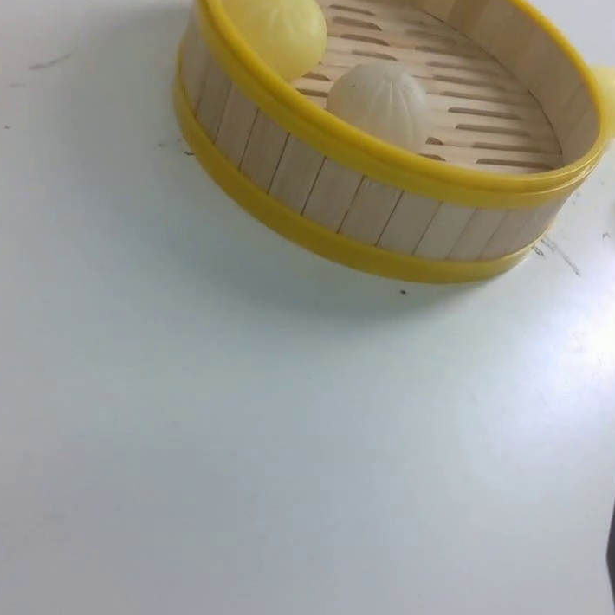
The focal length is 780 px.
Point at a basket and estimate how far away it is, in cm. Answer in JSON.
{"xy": [436, 215], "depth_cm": 35.0}
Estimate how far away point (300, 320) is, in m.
0.338
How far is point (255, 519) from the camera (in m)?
0.273
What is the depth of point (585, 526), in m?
0.324
